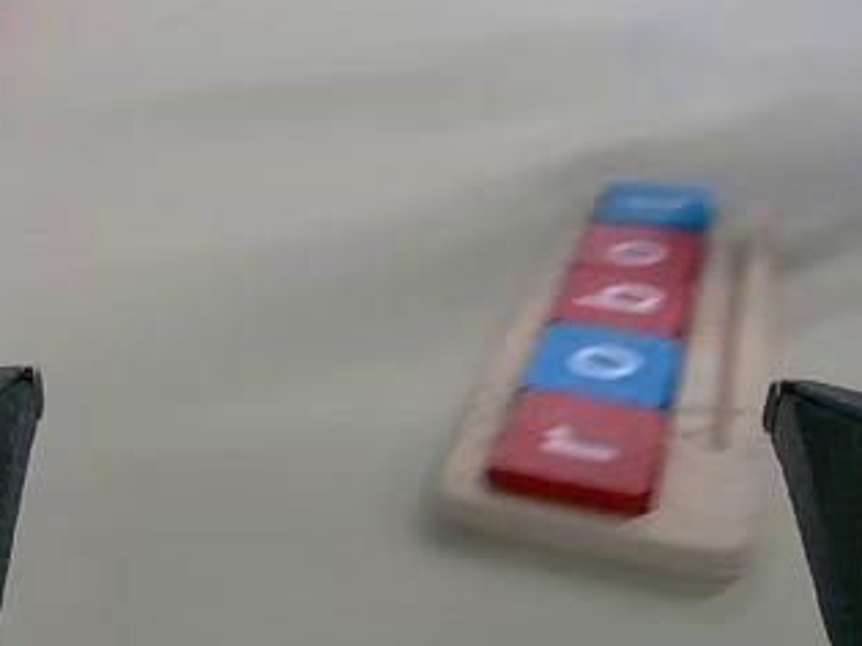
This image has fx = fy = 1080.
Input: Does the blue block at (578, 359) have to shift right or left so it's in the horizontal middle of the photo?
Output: left
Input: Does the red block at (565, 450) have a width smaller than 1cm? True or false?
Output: false
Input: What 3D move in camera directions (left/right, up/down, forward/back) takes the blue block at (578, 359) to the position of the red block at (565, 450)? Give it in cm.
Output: left 0.9cm, down 1.6cm, back 2.6cm
